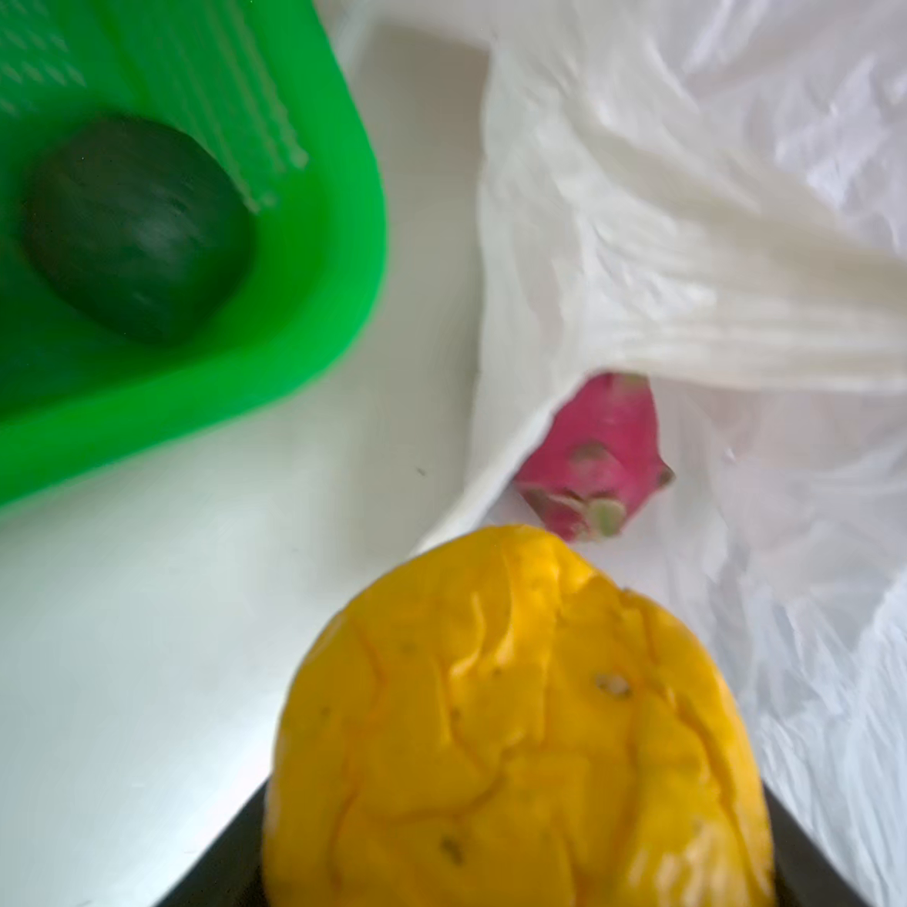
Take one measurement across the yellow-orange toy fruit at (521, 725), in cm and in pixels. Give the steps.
Physical span ≈ 5.9 cm
Endpoints: (279, 725), (742, 725)
Span in pixels = 742 − 279 = 463 px
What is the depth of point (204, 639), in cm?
20.9
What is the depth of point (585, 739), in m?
0.061
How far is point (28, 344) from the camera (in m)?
0.184
